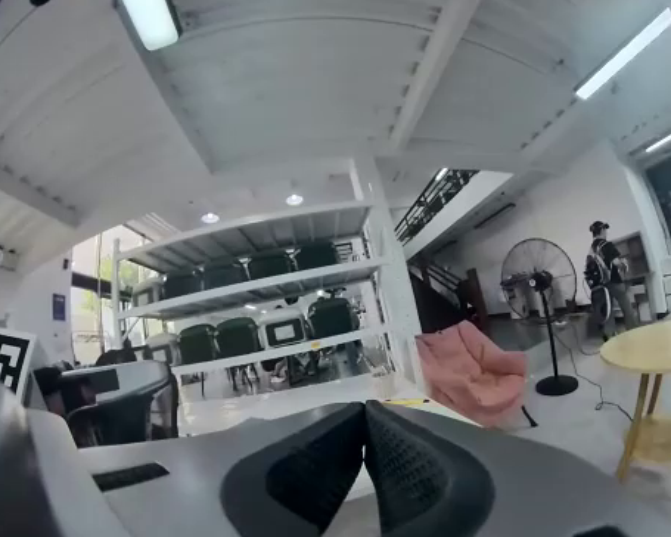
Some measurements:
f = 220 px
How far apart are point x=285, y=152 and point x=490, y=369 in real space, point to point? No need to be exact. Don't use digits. nine feet
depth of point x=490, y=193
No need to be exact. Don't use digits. twelve feet
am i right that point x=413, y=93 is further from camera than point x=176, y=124 yep
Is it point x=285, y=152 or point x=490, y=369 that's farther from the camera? point x=285, y=152
